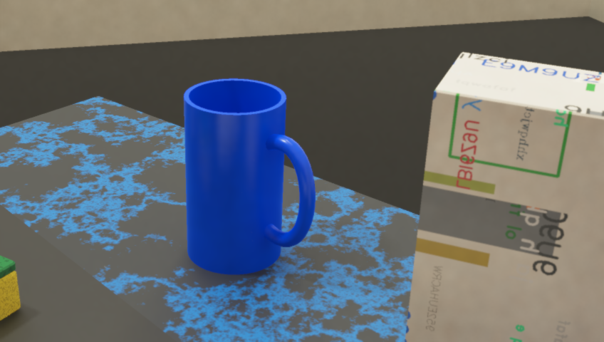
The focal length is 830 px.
The real-world distance between the point at (425, 192) and the point at (174, 110) is approximately 264.4 centimeters.
The mug at (240, 176) sits 52.1 centimeters from the camera.
Of the two, the point at (414, 190) and the point at (556, 308), the one nearest the camera is the point at (556, 308).
The distance from the point at (556, 308) to the mug at (240, 176) is 22.7 centimeters.
The distance from the point at (174, 211) to the point at (414, 190) is 187.2 centimeters.
